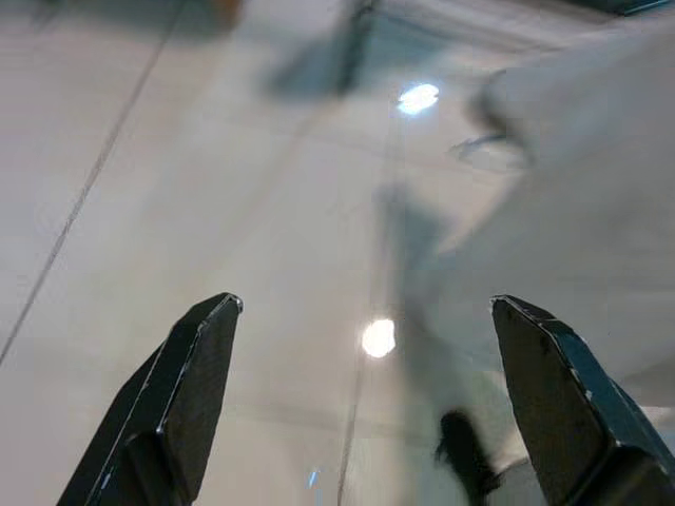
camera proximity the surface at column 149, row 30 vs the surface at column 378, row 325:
the surface at column 378, row 325
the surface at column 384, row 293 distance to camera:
78.6 cm
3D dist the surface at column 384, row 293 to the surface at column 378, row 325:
6.1 cm
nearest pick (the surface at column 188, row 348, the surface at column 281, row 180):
the surface at column 188, row 348
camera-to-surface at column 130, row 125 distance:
79.4 cm
